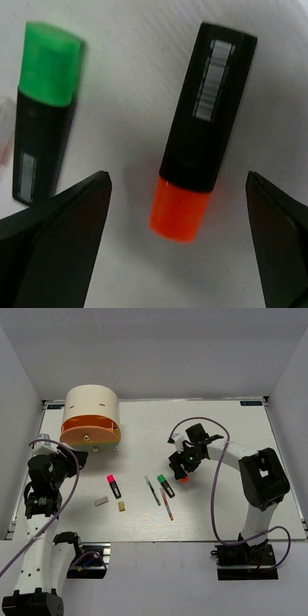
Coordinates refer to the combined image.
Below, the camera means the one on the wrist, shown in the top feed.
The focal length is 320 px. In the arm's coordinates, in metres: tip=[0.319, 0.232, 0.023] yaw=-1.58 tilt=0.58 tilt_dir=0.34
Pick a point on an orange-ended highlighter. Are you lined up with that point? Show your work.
Orange-ended highlighter: pixel (205, 120)
Spot straight below the gripper: (177, 179)
Error right in the picture ≈ 0.013 m
Error up in the picture ≈ 0.031 m
Picture right, in the arm's axes = (cos(yaw), sin(yaw)) = (cos(-1.58), sin(-1.58)) = (-0.009, -1.000)
Picture up, in the arm's axes = (-sin(yaw), cos(yaw)) = (1.000, -0.009)
Move = error right × picture right + error up × picture up = 0.013 × (-0.009, -1.000) + 0.031 × (1.000, -0.009) = (0.031, -0.013) m
New position = tip + move = (0.319, 0.232) + (0.031, -0.013) = (0.350, 0.219) m
Length of the move = √(0.031² + (-0.013)²) = 0.034 m
Lined up (within 0.02 m)? 0.034 ≥ 0.02, so no
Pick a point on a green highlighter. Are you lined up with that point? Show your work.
Green highlighter: pixel (46, 107)
Spot straight below the gripper: (177, 179)
Error right in the picture ≈ -0.065 m
Error up in the picture ≈ 0.031 m
Picture right, in the arm's axes = (cos(yaw), sin(yaw)) = (cos(-1.58), sin(-1.58)) = (-0.009, -1.000)
Picture up, in the arm's axes = (-sin(yaw), cos(yaw)) = (1.000, -0.009)
Move = error right × picture right + error up × picture up = -0.065 × (-0.009, -1.000) + 0.031 × (1.000, -0.009) = (0.032, 0.065) m
New position = tip + move = (0.319, 0.232) + (0.032, 0.065) = (0.351, 0.297) m
Length of the move = √(0.032² + 0.065²) = 0.072 m
Lined up (within 0.02 m)? 0.072 ≥ 0.02, so no
